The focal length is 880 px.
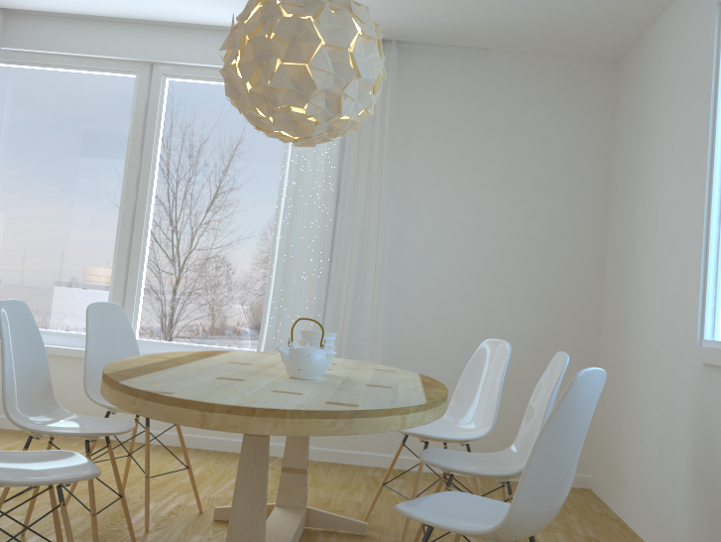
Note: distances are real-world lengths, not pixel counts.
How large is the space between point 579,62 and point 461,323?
1855 millimetres

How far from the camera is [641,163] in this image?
4.87m

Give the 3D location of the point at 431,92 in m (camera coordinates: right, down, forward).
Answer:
(0.46, -1.16, 5.65)

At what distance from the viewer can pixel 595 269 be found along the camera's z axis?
5.55m

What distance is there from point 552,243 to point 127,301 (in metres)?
2.77

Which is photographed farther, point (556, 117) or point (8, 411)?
point (556, 117)

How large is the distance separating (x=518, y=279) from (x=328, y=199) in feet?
4.29

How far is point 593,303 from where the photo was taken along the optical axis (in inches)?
218

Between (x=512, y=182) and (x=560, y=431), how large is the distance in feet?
11.7

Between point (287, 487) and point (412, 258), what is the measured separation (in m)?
2.10

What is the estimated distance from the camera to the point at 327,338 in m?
3.35

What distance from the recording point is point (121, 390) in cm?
245

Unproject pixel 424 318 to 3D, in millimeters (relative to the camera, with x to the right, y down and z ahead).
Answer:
(410, 297, 5594)

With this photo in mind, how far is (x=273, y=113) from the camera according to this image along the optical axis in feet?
10.5

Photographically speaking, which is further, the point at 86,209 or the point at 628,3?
the point at 86,209

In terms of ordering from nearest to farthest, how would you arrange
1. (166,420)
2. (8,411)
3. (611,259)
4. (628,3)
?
(166,420), (8,411), (628,3), (611,259)

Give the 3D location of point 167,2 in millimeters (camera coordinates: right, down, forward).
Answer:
(-1174, -1628, 5259)

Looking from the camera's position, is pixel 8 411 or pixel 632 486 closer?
pixel 8 411

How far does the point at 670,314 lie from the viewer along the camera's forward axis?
4.13m

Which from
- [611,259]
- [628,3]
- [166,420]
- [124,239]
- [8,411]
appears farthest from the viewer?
[124,239]

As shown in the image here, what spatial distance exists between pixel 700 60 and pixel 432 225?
2096 millimetres

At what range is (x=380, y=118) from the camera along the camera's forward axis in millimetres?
5598

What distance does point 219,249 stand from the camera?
227 inches
